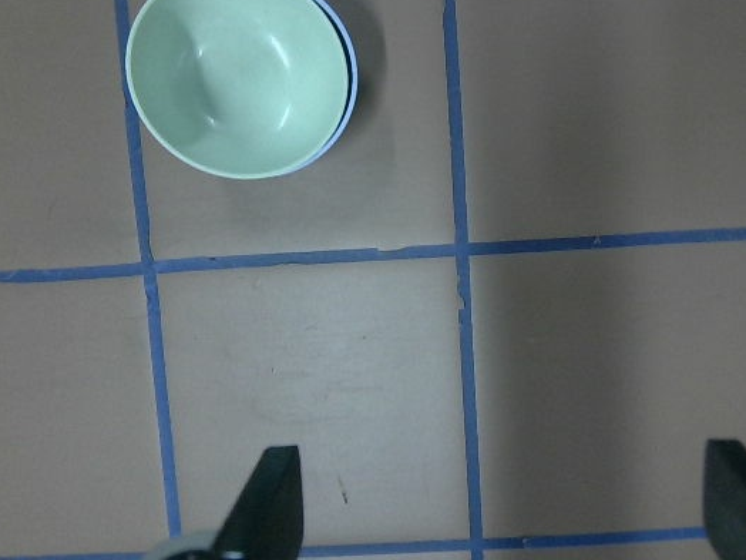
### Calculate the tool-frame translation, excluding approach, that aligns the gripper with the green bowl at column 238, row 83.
16.7 cm left and 12.0 cm up

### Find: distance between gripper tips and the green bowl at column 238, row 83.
about 39.3 cm

